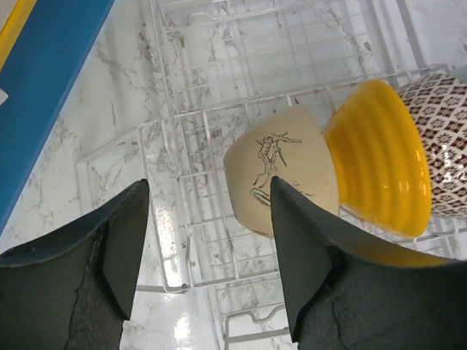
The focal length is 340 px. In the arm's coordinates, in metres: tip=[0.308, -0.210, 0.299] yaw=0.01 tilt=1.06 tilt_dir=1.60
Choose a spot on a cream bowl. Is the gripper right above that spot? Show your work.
Cream bowl: at (280, 166)
Going straight down, the gripper lands at: (220, 201)
Gap right in the picture ≈ 0.043 m
Gap up in the picture ≈ 0.019 m
Picture right, in the arm's axes = (cos(yaw), sin(yaw)) = (cos(0.01), sin(0.01)) = (1.000, 0.010)
Picture up, in the arm's axes = (-sin(yaw), cos(yaw)) = (-0.010, 1.000)
Move = gap right · picture right + gap up · picture up = 0.043 · (1.000, 0.010) + 0.019 · (-0.010, 1.000) = (0.043, 0.019) m
New position = tip + move = (0.308, -0.210) + (0.043, 0.019) = (0.351, -0.191) m
Distance to move = √(0.043² + 0.019²) = 0.047 m
Lined up (within 0.02 m)? 0.047 ≥ 0.02, so no
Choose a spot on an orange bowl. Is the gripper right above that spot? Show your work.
Orange bowl: at (378, 158)
Going straight down, the gripper lands at: (220, 201)
Gap right in the picture ≈ 0.108 m
Gap up in the picture ≈ 0.023 m
Picture right, in the arm's axes = (cos(yaw), sin(yaw)) = (cos(0.01), sin(0.01)) = (1.000, 0.010)
Picture up, in the arm's axes = (-sin(yaw), cos(yaw)) = (-0.010, 1.000)
Move = gap right · picture right + gap up · picture up = 0.108 · (1.000, 0.010) + 0.023 · (-0.010, 1.000) = (0.108, 0.024) m
New position = tip + move = (0.308, -0.210) + (0.108, 0.024) = (0.416, -0.186) m
Distance to move = √(0.108² + 0.024²) = 0.111 m
Lined up (within 0.02 m)? 0.111 ≥ 0.02, so no
